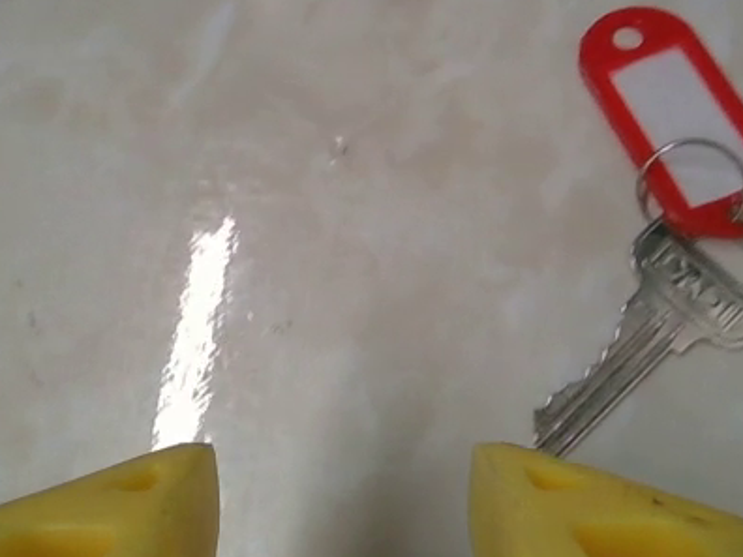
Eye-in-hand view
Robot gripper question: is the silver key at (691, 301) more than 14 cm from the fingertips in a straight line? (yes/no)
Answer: no
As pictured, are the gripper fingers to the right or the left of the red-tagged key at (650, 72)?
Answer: left
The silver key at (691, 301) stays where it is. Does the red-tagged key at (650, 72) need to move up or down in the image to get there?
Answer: down
